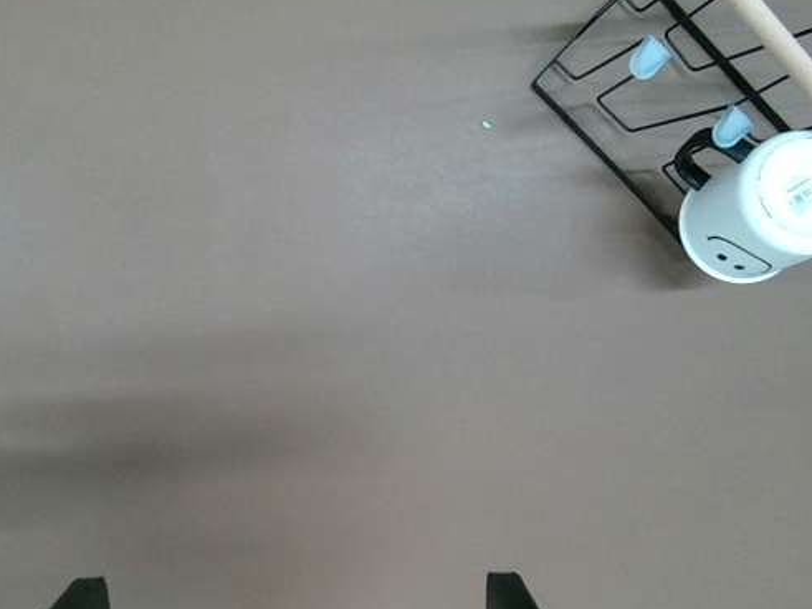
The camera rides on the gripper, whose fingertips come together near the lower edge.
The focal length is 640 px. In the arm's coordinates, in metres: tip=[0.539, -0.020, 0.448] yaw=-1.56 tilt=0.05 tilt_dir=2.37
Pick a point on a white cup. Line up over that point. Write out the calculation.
White cup: pixel (779, 209)
Where the gripper would land: (342, 344)
Offset right in the image ≈ 0.302 m
Offset up in the image ≈ 0.111 m
Image right, in the arm's axes = (cos(yaw), sin(yaw)) = (cos(-1.56), sin(-1.56)) = (0.011, -1.000)
Image up, in the arm's axes = (-sin(yaw), cos(yaw)) = (1.000, 0.011)
Move = offset right × image right + offset up × image up = 0.302 × (0.011, -1.000) + 0.111 × (1.000, 0.011) = (0.114, -0.301) m
New position = tip + move = (0.539, -0.020) + (0.114, -0.301) = (0.653, -0.321) m
Distance to move = √(0.114² + (-0.301)²) = 0.322 m
Lined up already (within 0.02 m)? 0.322 ≥ 0.02, so no
